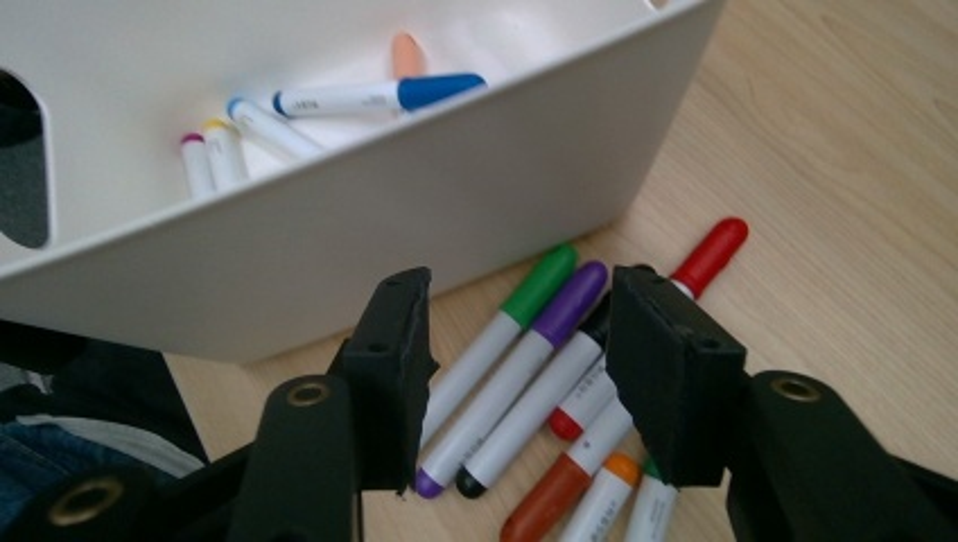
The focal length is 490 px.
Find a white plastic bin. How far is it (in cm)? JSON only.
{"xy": [373, 213], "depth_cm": 14.7}
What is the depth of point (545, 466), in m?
0.22
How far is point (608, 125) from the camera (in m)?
0.15
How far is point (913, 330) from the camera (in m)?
0.22
